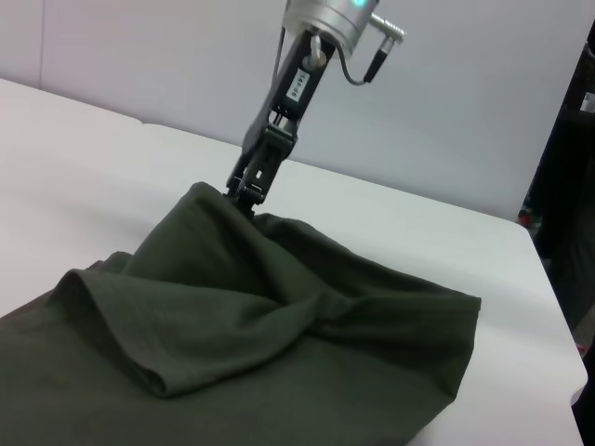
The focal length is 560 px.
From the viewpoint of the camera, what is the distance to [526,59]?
722 millimetres

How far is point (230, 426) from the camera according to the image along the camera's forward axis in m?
0.31

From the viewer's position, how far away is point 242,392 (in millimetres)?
336

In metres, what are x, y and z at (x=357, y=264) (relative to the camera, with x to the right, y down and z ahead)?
(0.049, 0.028, 0.422)

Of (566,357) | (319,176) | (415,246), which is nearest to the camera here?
(566,357)

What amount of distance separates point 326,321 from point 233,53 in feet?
1.70

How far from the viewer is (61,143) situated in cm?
68.0

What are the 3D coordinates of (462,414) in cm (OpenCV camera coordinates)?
(11.0, 12.1, 36.6)

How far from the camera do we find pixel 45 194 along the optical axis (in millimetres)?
538

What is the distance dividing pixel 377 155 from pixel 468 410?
1.596 ft

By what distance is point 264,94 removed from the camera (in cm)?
80.9

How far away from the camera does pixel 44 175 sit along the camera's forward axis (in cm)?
58.1

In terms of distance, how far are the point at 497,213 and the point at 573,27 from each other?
0.25 meters

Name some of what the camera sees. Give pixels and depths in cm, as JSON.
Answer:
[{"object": "shirt", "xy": [261, 325], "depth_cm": 37.0}]

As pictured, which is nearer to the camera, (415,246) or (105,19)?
(415,246)

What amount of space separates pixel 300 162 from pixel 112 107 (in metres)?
0.30

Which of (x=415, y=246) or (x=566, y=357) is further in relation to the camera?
(x=415, y=246)

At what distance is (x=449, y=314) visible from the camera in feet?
1.23
